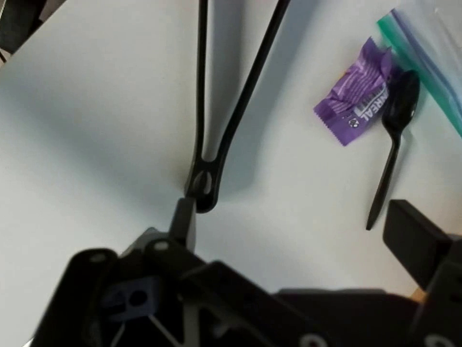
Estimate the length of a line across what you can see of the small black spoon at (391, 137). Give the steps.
True size ≈ 13.7 cm
Edges: (369, 229), (408, 70)
Apparent size = √((408 - 369)² + (229 - 70)²) = 164 px
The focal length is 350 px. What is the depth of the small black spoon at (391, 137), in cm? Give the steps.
Depth = focal length × true size / apparent size = 350 × 13.7 / 164 = 29.2 cm
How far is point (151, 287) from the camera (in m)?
0.11
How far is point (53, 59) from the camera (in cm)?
24.1
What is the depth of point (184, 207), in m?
0.14
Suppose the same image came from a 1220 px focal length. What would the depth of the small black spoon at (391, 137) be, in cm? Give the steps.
Depth = focal length × true size / apparent size = 1220 × 13.7 / 164 = 101.9 cm
